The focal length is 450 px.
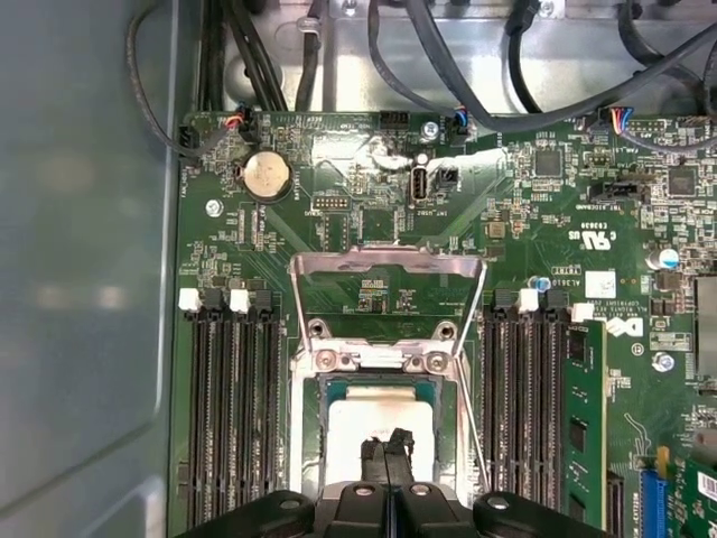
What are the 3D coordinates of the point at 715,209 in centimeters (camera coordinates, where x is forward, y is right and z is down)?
(19.2, 15.7, -2.9)

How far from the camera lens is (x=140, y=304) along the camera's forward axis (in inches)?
6.76

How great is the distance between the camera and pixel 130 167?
0.535ft

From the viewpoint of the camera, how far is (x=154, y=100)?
17.8 centimetres

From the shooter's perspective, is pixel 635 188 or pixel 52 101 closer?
pixel 52 101

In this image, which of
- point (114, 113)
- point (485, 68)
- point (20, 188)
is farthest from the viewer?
point (485, 68)

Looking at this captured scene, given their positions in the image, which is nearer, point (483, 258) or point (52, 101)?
point (52, 101)

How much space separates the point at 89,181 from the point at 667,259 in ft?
0.723

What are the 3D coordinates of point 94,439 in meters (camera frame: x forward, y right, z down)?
(0.143, -0.085, 0.054)

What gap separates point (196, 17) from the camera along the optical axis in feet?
0.699

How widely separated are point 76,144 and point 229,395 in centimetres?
11.2

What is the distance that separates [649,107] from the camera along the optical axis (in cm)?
20.7

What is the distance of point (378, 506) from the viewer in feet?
0.322

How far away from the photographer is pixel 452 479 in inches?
7.39

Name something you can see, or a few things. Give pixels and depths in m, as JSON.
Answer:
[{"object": "green memory stick", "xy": [583, 416], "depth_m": 0.170}]

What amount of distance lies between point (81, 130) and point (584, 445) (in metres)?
0.205

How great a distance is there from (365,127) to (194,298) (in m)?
0.104

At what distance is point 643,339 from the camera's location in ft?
0.625
